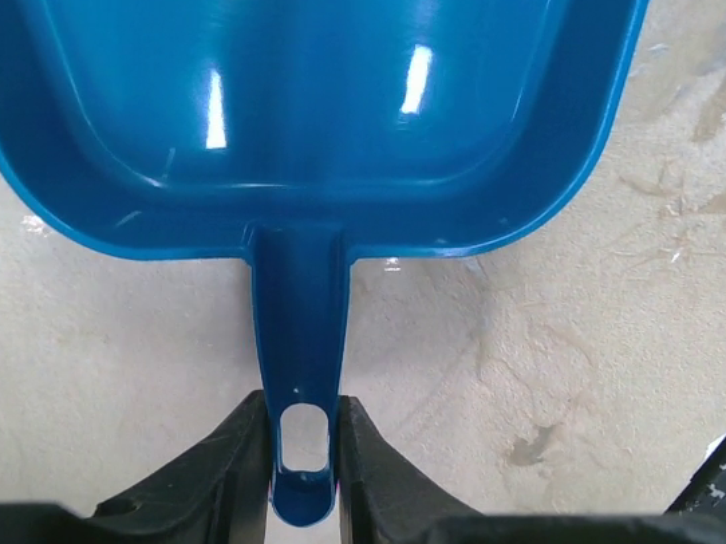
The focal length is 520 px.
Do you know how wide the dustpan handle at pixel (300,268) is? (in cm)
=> 1.9 centimeters.
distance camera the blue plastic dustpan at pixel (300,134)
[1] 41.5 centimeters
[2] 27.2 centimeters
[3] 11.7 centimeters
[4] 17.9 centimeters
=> 3
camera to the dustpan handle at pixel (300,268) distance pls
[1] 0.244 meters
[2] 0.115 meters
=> 2
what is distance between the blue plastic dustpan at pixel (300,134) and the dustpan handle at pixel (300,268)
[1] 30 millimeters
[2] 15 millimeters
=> 1
